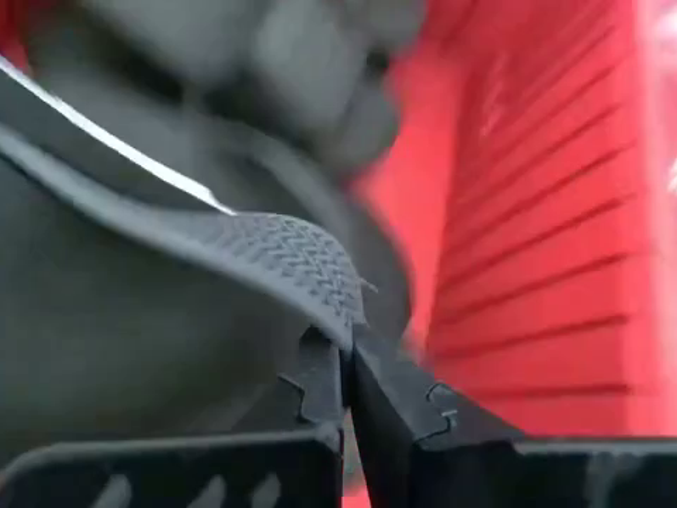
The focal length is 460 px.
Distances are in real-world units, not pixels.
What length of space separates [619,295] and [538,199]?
10.7 centimetres

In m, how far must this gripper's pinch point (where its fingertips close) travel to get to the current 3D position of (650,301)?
0.183

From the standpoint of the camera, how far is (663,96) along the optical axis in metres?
0.270

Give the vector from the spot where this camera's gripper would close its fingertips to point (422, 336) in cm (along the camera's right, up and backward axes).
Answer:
(7.0, -5.1, -29.0)

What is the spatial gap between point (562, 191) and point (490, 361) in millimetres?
117

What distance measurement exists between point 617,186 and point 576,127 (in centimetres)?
7.0

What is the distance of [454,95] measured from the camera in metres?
0.504

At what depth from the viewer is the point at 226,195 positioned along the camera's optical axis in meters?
0.301

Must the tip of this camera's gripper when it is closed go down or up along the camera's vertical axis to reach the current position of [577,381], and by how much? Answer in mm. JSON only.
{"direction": "down", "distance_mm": 43}

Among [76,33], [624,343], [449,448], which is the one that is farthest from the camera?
[76,33]

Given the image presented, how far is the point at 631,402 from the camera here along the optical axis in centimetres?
20.5

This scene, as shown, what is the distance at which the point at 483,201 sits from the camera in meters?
0.388

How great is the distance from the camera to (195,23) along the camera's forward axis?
0.305 meters

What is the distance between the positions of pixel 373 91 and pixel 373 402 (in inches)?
13.74

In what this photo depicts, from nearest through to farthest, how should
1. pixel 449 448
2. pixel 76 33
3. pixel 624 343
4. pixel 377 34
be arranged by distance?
pixel 449 448 → pixel 624 343 → pixel 76 33 → pixel 377 34

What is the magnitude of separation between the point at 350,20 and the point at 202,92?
0.441 ft

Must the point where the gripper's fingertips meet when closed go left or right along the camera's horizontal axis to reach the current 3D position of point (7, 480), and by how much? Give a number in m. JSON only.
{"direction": "left", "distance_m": 0.028}

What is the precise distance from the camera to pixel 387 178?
1.446 feet

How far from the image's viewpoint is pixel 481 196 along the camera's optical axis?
0.394 metres

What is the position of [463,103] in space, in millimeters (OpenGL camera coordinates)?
(131, 159, -496)

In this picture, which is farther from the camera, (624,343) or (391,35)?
(391,35)

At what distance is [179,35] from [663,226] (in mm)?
302

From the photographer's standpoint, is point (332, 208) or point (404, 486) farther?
point (332, 208)

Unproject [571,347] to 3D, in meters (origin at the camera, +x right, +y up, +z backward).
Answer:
(0.120, -0.049, -0.245)

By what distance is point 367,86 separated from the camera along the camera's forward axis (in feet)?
1.246

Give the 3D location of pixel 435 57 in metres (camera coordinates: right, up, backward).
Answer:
(0.101, 0.207, -0.490)
